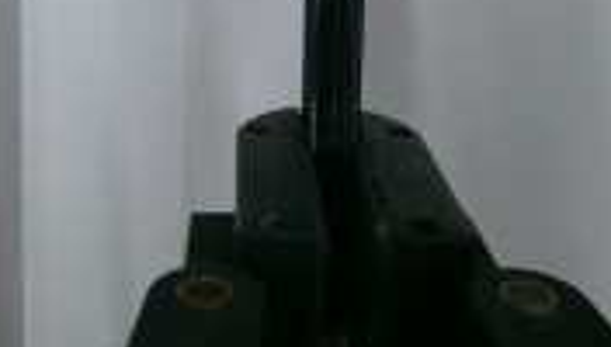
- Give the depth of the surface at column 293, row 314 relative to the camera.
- 7.8cm
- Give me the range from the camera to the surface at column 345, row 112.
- 9.3cm
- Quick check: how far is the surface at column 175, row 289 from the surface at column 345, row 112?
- 3.3cm
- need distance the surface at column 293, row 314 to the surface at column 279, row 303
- 0.2cm
